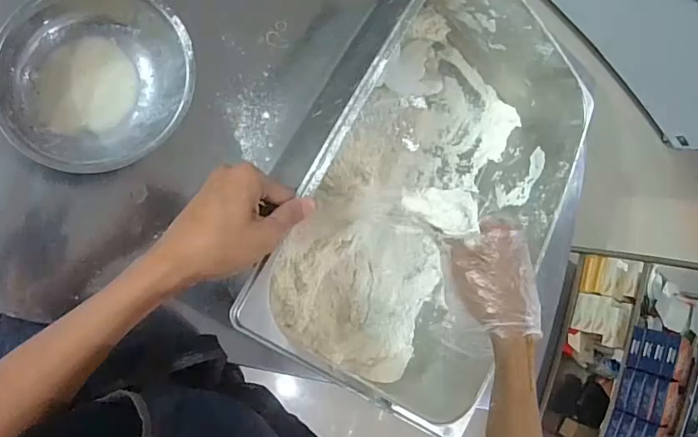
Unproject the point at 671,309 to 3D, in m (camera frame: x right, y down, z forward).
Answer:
(1.478, 0.322, 1.963)

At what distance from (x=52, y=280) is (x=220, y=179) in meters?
0.21

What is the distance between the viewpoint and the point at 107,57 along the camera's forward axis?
1.479 feet

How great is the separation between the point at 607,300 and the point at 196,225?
2171 mm

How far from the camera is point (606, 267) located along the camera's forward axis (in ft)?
6.70

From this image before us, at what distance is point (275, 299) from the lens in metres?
0.51

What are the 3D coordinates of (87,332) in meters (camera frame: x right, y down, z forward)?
(-0.173, 0.072, 0.301)

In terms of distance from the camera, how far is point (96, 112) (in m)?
0.45

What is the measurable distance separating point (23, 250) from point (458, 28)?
62.0 cm

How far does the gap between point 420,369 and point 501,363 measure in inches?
8.81

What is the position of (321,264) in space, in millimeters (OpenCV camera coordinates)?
(-31, 52, 573)

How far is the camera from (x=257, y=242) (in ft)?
1.17

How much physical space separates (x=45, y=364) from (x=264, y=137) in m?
0.35

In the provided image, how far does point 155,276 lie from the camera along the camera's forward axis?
1.066ft

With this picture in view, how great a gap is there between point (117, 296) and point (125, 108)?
0.747 ft

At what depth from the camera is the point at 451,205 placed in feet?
1.51

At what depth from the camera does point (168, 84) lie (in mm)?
468

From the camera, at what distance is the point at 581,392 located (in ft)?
7.20
